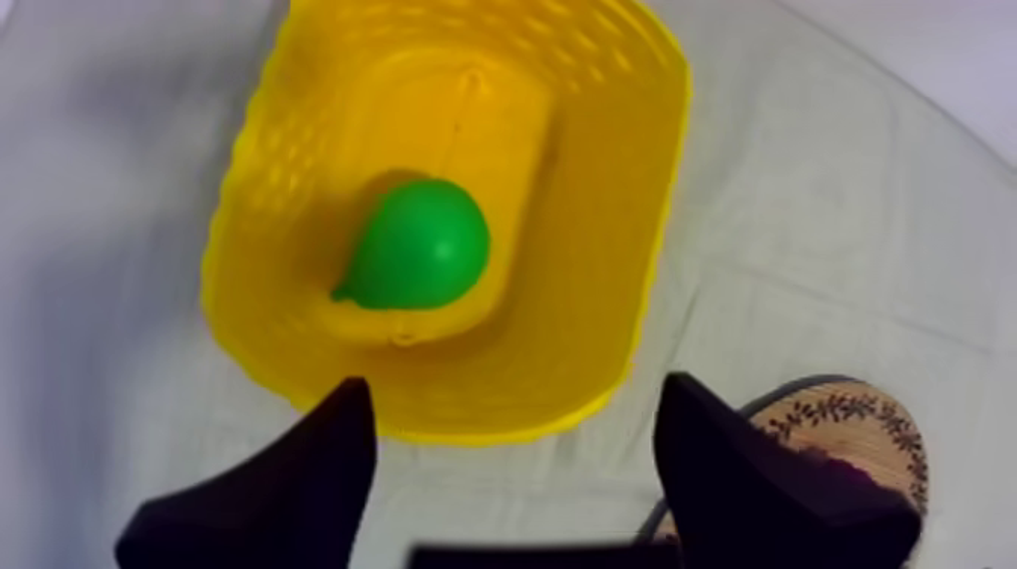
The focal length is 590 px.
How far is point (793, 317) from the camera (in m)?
0.411
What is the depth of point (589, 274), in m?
0.307
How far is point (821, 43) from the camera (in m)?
0.413
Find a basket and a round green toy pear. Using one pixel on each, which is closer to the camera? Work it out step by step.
Basket: at (513, 97), depth ≈ 35.2 cm
Round green toy pear: at (418, 264), depth ≈ 31.3 cm
Compare the depths: 31.3 < 35.2
Answer: round green toy pear
